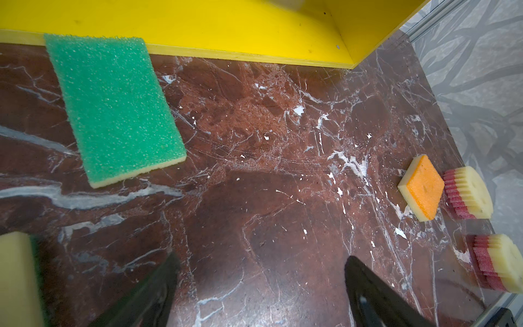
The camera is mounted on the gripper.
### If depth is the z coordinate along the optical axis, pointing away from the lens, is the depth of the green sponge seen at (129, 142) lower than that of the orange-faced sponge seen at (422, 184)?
Yes.

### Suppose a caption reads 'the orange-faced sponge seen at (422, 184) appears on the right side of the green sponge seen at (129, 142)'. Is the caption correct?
Yes.

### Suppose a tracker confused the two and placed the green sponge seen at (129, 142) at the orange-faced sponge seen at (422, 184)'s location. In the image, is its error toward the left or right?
Right.

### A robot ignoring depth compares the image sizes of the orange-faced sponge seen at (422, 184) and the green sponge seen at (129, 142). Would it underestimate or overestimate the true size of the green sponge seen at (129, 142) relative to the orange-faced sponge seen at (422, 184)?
Overestimate.

